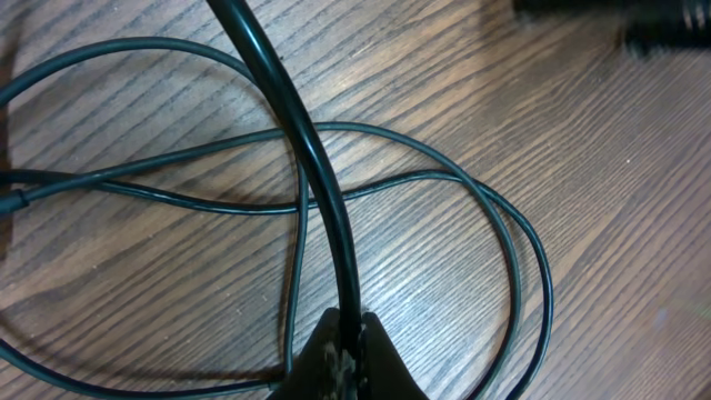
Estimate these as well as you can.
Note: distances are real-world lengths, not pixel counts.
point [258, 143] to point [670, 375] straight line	0.33m
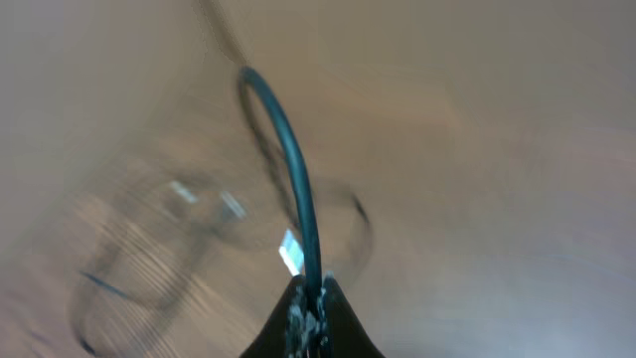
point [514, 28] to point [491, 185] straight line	0.17m
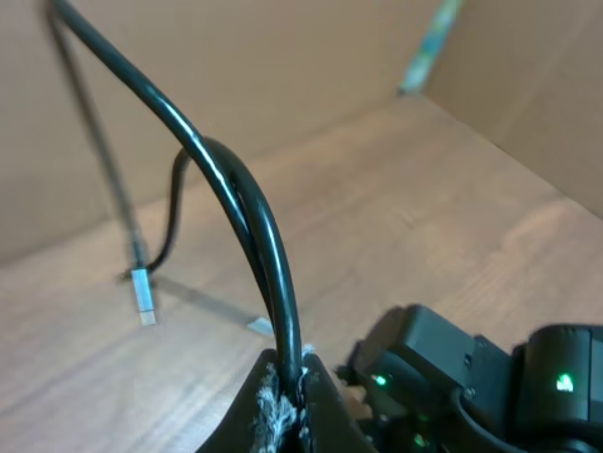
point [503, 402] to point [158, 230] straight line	0.45m
